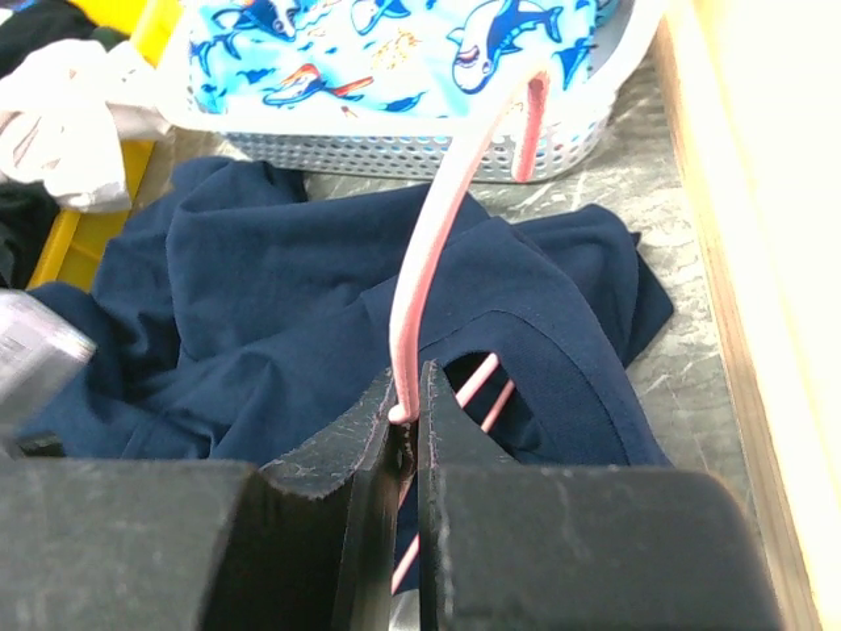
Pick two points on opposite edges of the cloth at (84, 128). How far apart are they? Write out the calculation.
True size ≈ 13.8 cm
Edge pixels: (84, 41), (84, 210)
Size in pixels = 210 − 41 = 169 px
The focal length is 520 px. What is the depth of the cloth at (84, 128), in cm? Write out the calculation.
Depth = focal length × true size / size in pixels = 520 × 13.8 / 169 = 42.5 cm
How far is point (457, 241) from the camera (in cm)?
25.4
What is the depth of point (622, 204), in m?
0.327
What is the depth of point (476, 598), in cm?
2.9
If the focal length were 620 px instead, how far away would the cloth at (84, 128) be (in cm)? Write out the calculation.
Depth = focal length × true size / size in pixels = 620 × 13.8 / 169 = 50.6 cm
